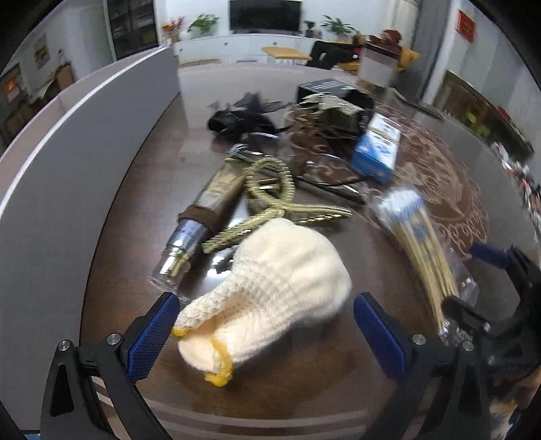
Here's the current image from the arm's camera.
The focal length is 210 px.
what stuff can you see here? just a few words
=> white knitted item, tubes, cord, small box, black clump, table, plants
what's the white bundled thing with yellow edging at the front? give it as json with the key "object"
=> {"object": "white knitted item, looks like a rolled-up glove"}
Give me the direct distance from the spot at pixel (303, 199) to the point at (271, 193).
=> 3.7 cm
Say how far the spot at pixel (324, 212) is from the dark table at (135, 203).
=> 15.9 cm
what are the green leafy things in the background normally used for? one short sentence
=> they're plants, normally used to decorate a room.
